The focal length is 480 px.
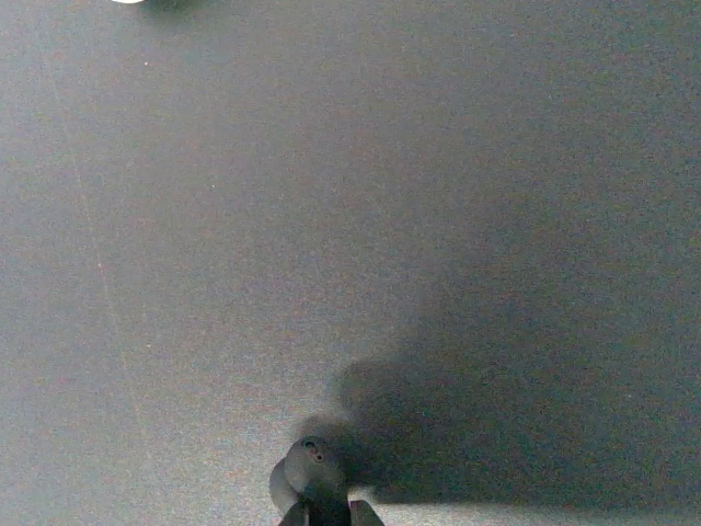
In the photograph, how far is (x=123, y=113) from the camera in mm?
150

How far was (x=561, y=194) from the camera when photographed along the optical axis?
10.3 centimetres

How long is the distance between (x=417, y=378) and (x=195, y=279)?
0.070m

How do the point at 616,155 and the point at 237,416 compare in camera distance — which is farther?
the point at 237,416

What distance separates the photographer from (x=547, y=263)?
0.339 feet

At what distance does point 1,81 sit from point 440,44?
17.1cm

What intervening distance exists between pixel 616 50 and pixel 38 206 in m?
0.181

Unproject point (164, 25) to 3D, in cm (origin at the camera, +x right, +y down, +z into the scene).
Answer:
(-5.8, -7.4, 14.4)

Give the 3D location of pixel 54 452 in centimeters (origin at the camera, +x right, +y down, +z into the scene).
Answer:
(-10.5, 6.7, 15.9)

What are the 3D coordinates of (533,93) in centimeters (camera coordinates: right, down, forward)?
(3.9, -3.7, 10.5)

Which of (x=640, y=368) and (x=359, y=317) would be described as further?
(x=359, y=317)

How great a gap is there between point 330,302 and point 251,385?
0.109 feet

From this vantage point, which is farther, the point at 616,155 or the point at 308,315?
the point at 308,315

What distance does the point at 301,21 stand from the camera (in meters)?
0.126

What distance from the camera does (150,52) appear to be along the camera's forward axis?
0.480 feet

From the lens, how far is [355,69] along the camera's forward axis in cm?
12.0

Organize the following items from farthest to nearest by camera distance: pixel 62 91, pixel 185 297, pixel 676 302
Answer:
pixel 62 91 → pixel 185 297 → pixel 676 302

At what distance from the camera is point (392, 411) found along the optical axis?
0.115 metres

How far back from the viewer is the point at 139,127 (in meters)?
0.147

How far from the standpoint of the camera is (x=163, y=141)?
0.143 meters

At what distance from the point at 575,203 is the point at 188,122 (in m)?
0.107

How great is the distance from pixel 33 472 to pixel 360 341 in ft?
0.453

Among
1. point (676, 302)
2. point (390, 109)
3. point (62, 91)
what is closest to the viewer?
point (676, 302)
